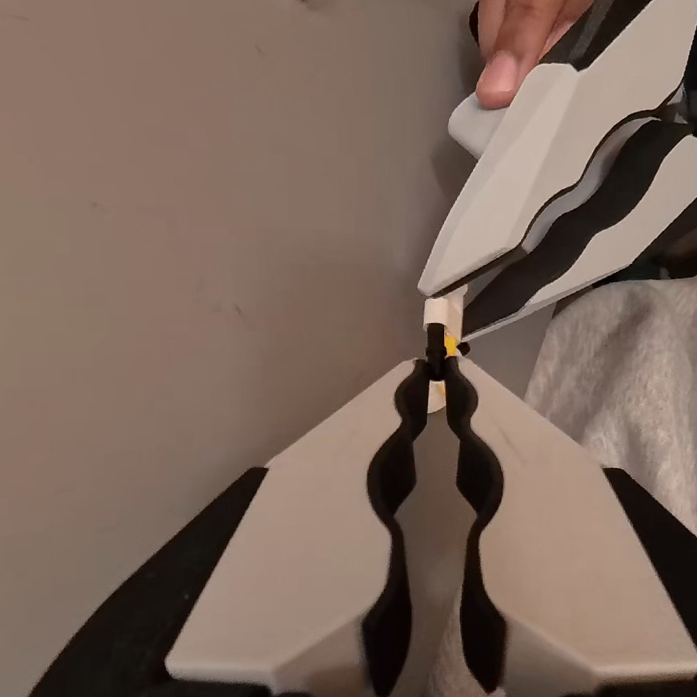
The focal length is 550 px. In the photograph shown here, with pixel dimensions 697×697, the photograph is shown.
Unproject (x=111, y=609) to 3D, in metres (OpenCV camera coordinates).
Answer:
(-0.029, 0.034, 0.074)

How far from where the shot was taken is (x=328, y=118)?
0.201m

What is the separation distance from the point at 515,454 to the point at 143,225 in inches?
4.29

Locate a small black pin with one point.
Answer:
(434, 352)

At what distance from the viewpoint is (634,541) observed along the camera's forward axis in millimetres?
71

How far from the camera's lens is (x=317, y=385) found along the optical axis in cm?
16.9

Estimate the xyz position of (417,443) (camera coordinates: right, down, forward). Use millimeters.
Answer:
(25, 34, 186)

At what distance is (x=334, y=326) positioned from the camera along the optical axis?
7.02 inches

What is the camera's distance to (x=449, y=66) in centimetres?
25.3

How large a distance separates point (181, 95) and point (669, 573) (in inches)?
6.52

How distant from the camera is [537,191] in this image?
14.2 cm

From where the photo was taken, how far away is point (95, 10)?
16.2 centimetres

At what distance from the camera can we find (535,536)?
0.247 feet
